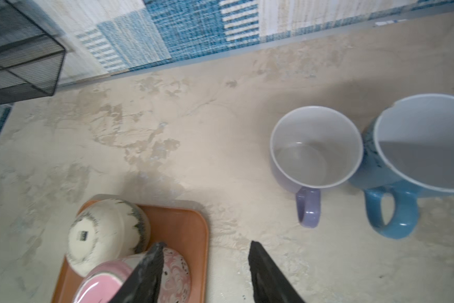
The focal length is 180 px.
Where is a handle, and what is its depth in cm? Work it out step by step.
Position in the image: (309, 194)
Endpoints: (307, 187), (308, 227)
Size in the image = √((308 - 307)² + (227 - 187)²) = 40 px
Actual size ≈ 4.1 cm
Depth = focal length × actual size / size in the image = 180 × 4.1 / 40 = 18.4 cm
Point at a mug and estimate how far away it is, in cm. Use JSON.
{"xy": [316, 140], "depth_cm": 25.4}
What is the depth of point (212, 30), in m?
0.371
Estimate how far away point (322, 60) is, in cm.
30.7
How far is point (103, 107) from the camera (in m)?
0.440
